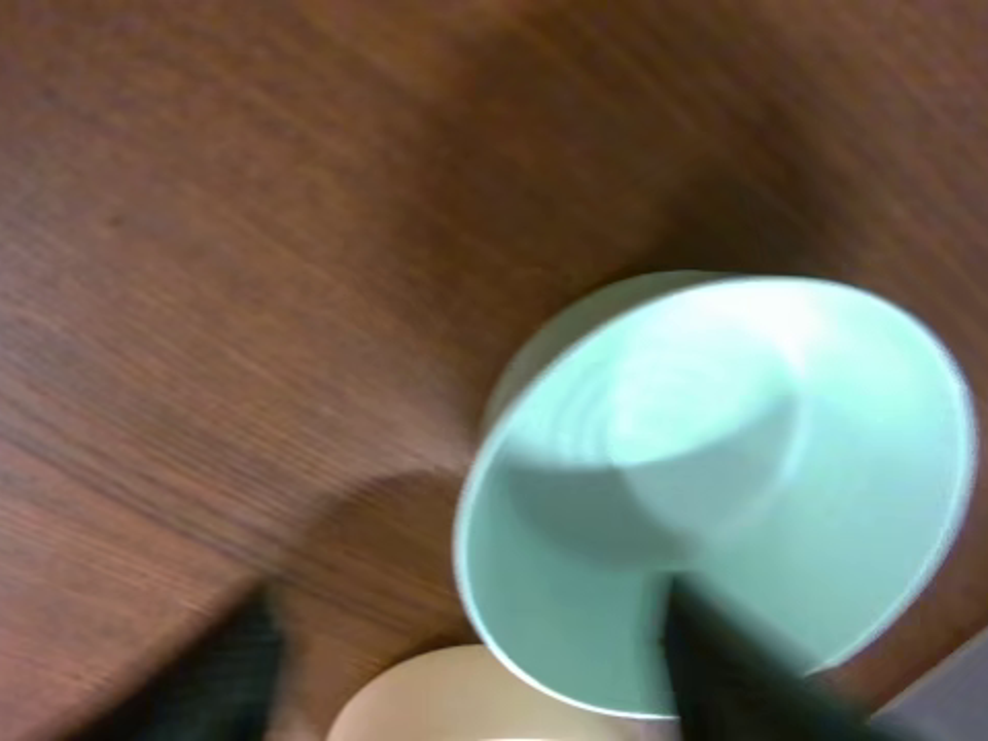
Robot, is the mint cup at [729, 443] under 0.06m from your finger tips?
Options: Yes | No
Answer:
No
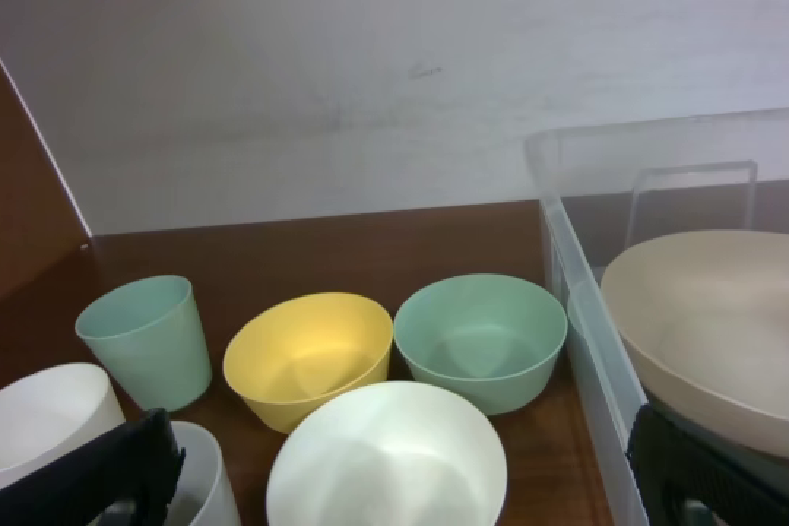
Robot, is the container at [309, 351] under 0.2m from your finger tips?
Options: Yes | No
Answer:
No
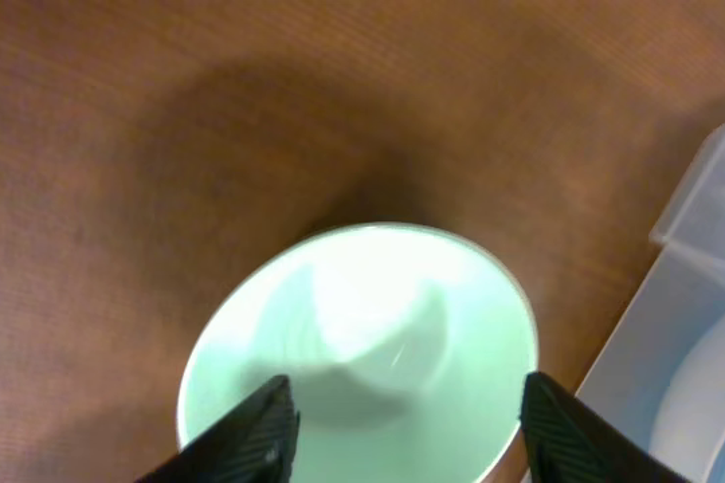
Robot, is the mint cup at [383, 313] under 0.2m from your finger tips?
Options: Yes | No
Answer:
Yes
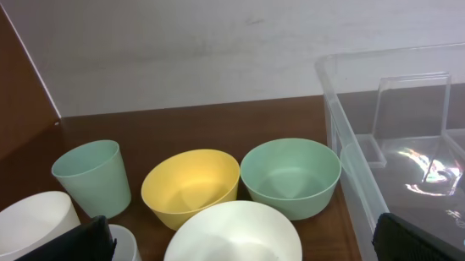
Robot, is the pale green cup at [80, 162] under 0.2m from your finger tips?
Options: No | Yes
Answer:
No
